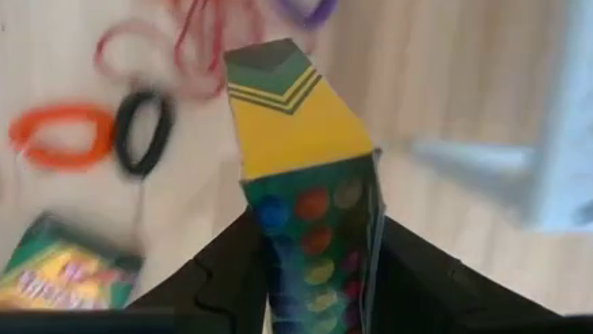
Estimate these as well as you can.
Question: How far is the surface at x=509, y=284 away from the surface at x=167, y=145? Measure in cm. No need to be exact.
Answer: Straight line: 28 cm.

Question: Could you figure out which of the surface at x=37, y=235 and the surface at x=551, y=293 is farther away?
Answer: The surface at x=551, y=293.

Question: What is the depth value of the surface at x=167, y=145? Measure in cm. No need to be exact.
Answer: Close to 28 cm.

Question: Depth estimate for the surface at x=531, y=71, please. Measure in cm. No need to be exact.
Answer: Looks like 31 cm.

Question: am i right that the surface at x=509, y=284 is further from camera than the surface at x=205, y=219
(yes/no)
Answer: yes

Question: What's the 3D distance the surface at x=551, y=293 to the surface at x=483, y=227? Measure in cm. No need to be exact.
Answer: Around 9 cm, point to point.

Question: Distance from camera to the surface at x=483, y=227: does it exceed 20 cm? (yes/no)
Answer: yes

